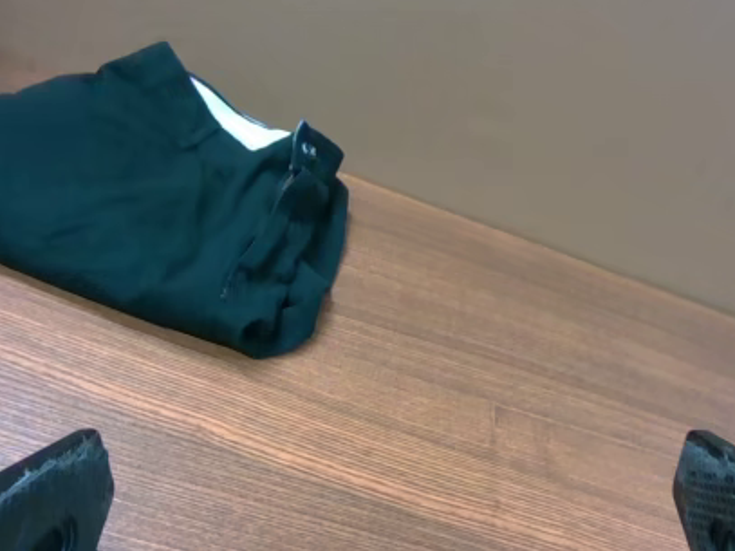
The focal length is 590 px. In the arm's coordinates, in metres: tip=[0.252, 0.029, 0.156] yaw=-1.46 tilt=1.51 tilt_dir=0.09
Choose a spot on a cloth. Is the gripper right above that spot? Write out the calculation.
Cloth: pixel (85, 177)
Going straight down, the gripper lands: below the image
Gap right in the image ~ -0.169 m
Gap up in the image ~ 0.284 m
Image right, in the arm's axes = (cos(yaw), sin(yaw)) = (cos(-1.46), sin(-1.46)) = (0.111, -0.994)
Image up, in the arm's axes = (-sin(yaw), cos(yaw)) = (0.994, 0.111)
Move = gap right * image right + gap up * image up = -0.169 * (0.111, -0.994) + 0.284 * (0.994, 0.111) = (0.264, 0.200) m
Goal = tip + move = (0.252, 0.029) + (0.264, 0.200) = (0.516, 0.229) m
Length of the move = sqrt(0.264**2 + 0.200**2) = 0.331 m
Lined up (within 0.02 m)? 0.331 >= 0.02, so no
